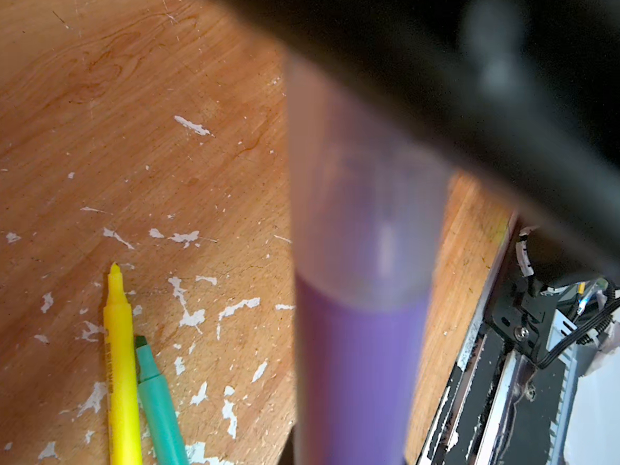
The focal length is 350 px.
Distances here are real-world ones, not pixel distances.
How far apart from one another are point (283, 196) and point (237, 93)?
9.9 centimetres

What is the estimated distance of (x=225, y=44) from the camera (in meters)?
0.34

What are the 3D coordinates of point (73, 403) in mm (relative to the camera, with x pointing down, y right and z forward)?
(94, -138, 217)

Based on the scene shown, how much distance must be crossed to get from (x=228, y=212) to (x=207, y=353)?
10.0 cm

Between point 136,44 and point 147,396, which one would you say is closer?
point 147,396

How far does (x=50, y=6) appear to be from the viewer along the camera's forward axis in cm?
29.4

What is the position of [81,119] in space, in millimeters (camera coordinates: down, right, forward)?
(-77, -165, 273)

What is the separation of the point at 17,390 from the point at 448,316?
0.31 m

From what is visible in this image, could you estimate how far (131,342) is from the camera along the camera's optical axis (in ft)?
0.75

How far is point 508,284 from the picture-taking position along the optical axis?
34.8 centimetres

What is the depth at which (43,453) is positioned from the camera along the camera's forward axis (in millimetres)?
205

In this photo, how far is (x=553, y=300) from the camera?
0.36 metres

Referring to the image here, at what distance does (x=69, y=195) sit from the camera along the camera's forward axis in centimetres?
25.3

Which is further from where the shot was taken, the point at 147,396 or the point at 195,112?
the point at 195,112

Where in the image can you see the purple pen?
[352,400]

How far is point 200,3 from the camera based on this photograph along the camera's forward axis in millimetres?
343

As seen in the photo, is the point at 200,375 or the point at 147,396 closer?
the point at 147,396

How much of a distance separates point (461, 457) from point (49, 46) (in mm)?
441
